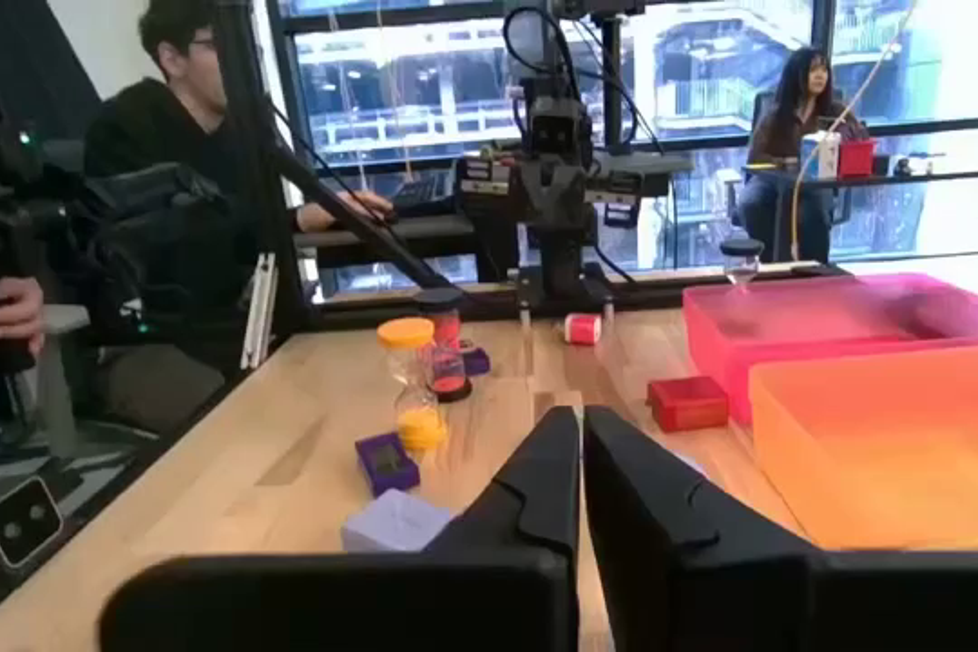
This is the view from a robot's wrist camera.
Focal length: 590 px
A grasp on the red charger block at (689, 399) requires a jaw opening of about 40 millimetres.
The longest visible dimension of the red charger block at (689, 399) is 58 millimetres.
